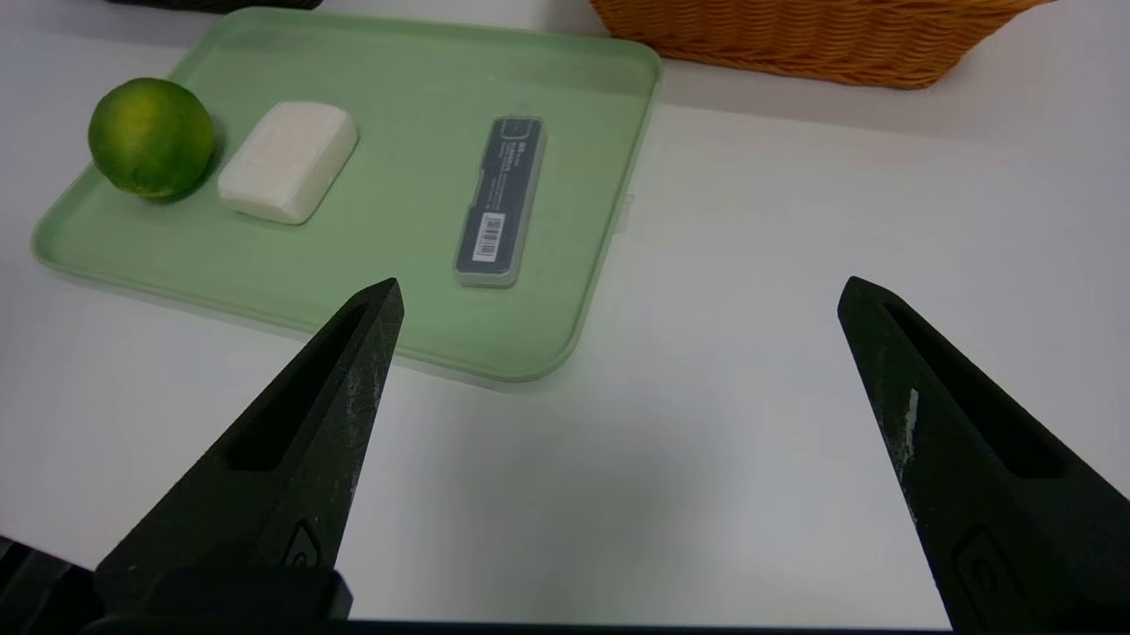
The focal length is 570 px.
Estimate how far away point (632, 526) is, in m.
0.27
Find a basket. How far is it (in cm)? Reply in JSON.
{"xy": [872, 42], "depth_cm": 34.3}
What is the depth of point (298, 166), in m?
0.36
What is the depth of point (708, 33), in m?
0.38
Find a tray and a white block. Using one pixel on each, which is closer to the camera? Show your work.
Tray: at (425, 78), depth ≈ 42.8 cm
White block: at (284, 166), depth ≈ 36.0 cm
Depths: 36.0 < 42.8
Closer: white block
